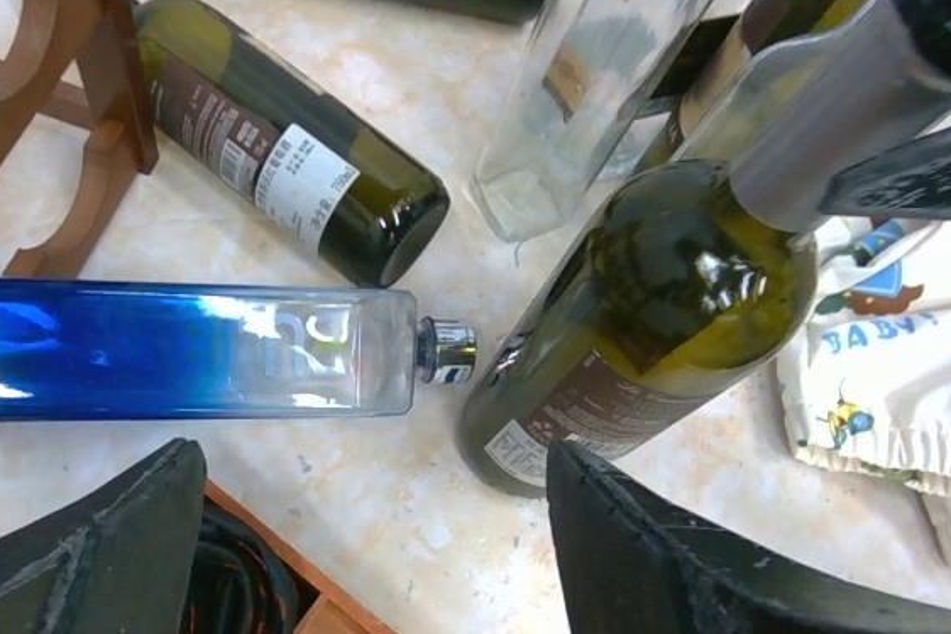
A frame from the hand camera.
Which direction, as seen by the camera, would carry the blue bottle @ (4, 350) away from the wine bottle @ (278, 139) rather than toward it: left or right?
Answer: Left.
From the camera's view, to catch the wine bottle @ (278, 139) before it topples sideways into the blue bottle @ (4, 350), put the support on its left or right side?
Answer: Left.
